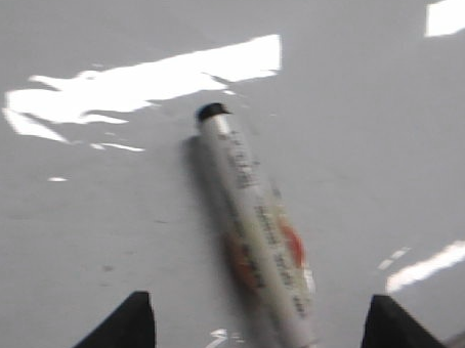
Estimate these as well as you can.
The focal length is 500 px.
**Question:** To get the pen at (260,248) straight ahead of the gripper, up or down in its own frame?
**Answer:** down

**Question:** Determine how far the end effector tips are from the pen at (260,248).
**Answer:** 3.5 inches

